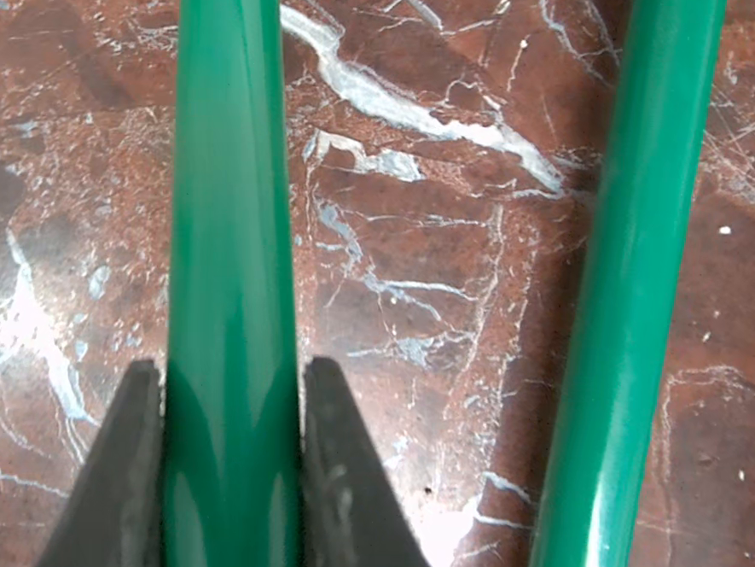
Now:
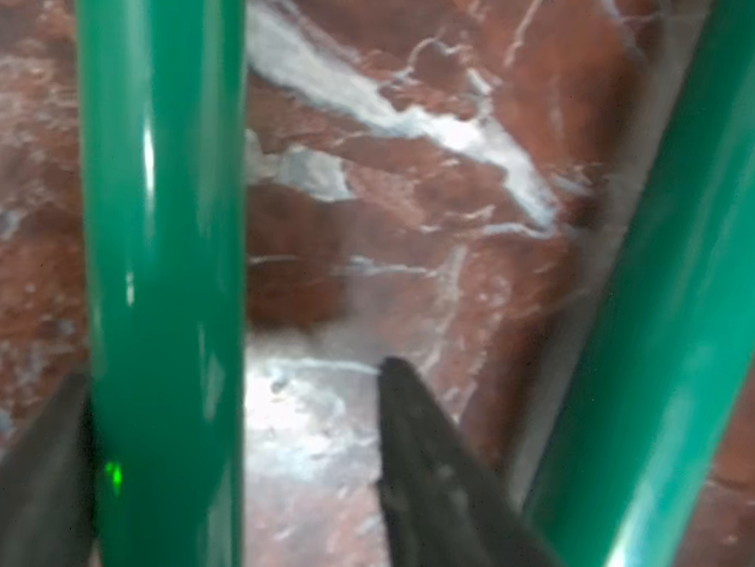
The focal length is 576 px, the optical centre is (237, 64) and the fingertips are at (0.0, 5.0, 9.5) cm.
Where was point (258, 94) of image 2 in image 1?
[357, 123]
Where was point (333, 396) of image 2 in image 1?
[432, 308]
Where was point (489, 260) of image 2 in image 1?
[520, 214]
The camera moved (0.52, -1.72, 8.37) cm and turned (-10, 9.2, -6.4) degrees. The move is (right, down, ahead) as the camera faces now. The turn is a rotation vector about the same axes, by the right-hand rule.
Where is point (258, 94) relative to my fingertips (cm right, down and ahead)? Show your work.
Match in image 1: (357, 123)
Lens distortion: small, but non-square pixels can throw off triangulation
Estimated depth ≈ 9.7 cm
Right of the camera = (x - centre x) * depth / focal length = (258 - 237) * 9.7 / 576 = 0.4 cm
Down from the camera = (y - centre y) * depth / focal length = (94 - 64) * 9.7 / 576 = 0.5 cm
From the fingertips = (right, down, depth) - fingertips = (0.4, 0.5, 9.7) - (0.0, 5.0, 9.5) = (0.4, -4.5, 0.2) cm
If I closed now, would that point be between the fingertips? no
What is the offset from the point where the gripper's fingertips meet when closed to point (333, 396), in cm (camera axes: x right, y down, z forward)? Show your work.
Match in image 1: (432, 308)
Lens distortion: small
Without the rotation = (432, 308) rotated by (10, -9.2, 6.4) degrees = (305, 203)
Parallax in y = 203 - 396 = -193 px
Pixels from centre = 203 - 64 = 139 px
Depth = (focal length * move down - pixels from centre * move ahead) / parallax = (576 * (-1.72) - 139 * 8.37) / (-193) = (-990.72 - 1163.43) / (-193) = -2154.15 / (-193) = 11.2 cm
Right of the camera ≈ 1.9 cm
Down from the camera ≈ 6.1 cm
From the fingertips = (right, down, depth) - fingertips = (1.9, 6.1, 11.2) - (0.0, 5.0, 9.5) = (1.9, 1.1, 1.7) cm
If I closed now, would that point be between the fingertips? maybe
